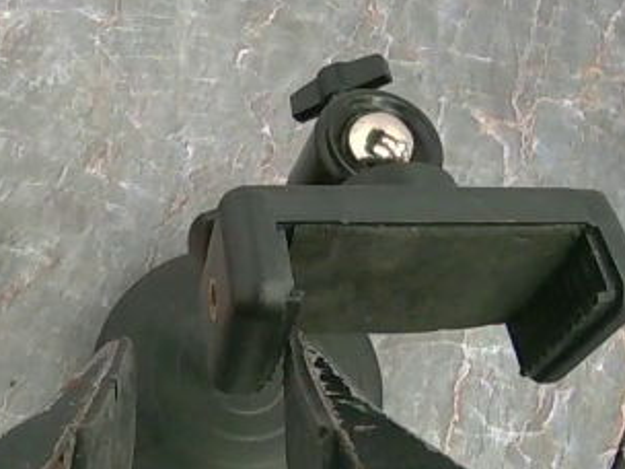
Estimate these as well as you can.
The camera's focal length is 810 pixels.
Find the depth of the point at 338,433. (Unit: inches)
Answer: From the lens, the point at 338,433 is about 3.9in away.
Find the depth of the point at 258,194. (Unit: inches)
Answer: From the lens, the point at 258,194 is about 5.2in away.
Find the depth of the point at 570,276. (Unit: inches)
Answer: From the lens, the point at 570,276 is about 6.0in away.
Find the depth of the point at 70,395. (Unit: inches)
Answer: From the lens, the point at 70,395 is about 4.3in away.
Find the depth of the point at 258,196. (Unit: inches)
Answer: From the lens, the point at 258,196 is about 5.2in away.
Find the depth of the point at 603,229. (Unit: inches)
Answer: From the lens, the point at 603,229 is about 5.8in away.
